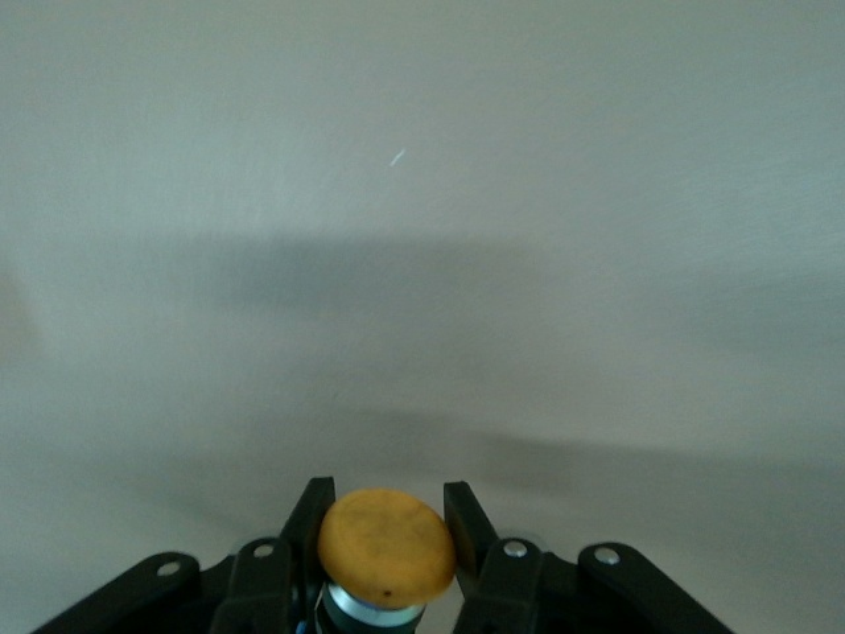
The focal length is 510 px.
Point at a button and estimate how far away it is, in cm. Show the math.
Location: (387, 547)
Edge pixels: (325, 517), (450, 579)
Size in the image = sqrt((450 - 325)**2 + (579 - 517)**2) = 140 px
Real size ~ 3.6 cm
Depth = focal length * real size / size in the image = 510 * 3.6 / 140 = 13.1 cm
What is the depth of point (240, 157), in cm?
22.8
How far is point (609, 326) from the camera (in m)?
0.200
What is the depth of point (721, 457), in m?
0.196
